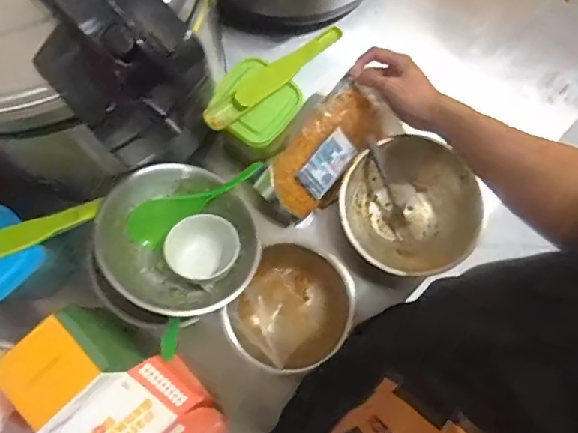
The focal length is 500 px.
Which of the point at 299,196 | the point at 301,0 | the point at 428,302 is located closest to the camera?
the point at 428,302

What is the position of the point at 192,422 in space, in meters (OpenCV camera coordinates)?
(-0.127, 0.269, 0.653)

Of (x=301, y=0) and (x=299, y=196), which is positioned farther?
(x=301, y=0)

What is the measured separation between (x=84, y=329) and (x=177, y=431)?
7.48 inches

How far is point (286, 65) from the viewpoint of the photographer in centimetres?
61.8

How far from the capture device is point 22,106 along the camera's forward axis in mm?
401

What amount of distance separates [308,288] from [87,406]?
1.052ft

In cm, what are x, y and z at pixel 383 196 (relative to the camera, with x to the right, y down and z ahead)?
(14.2, -3.0, 76.6)

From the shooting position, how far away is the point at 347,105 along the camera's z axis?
2.268 ft

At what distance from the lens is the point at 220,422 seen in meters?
0.674

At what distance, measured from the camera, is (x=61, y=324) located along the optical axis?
0.547 m

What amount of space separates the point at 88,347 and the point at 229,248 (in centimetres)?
20.0

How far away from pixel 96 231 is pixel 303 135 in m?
0.294

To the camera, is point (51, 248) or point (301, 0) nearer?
point (51, 248)

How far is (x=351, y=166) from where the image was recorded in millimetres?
697

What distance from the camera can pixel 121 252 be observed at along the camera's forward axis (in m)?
0.615

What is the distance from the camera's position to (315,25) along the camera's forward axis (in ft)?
2.563

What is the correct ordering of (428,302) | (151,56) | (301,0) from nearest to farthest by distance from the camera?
(151,56) < (428,302) < (301,0)

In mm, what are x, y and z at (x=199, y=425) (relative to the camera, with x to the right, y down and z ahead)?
(-119, 276, 658)

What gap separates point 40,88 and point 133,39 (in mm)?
98

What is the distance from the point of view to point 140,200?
2.085 feet

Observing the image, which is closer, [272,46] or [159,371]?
[159,371]

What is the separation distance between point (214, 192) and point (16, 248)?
241 millimetres
